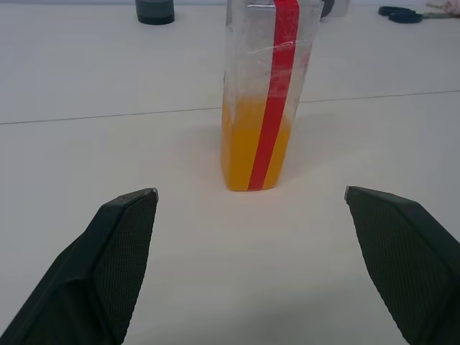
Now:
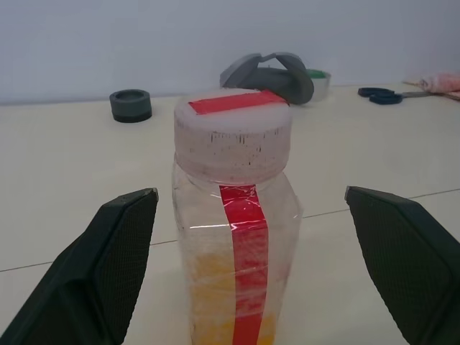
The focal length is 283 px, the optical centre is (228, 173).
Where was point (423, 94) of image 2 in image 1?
[445, 16]
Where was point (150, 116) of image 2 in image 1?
[173, 20]
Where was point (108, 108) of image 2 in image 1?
[133, 10]
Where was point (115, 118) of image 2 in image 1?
[139, 20]
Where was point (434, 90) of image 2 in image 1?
[457, 12]
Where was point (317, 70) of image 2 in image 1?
out of view
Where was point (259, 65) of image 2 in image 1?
out of view
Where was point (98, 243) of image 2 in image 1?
on the gripper
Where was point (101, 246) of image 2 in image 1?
on the gripper
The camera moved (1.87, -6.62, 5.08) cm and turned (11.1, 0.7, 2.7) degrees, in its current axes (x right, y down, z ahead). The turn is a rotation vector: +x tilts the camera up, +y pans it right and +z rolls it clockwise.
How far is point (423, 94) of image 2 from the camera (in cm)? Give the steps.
Match in image 1: (445, 16)
Lens distortion: too large to triangulate
Estimated depth ≈ 61.1 cm
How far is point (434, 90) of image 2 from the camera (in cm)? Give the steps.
Match in image 1: (457, 12)
Lens distortion: too large to triangulate
Estimated depth ≈ 60.1 cm
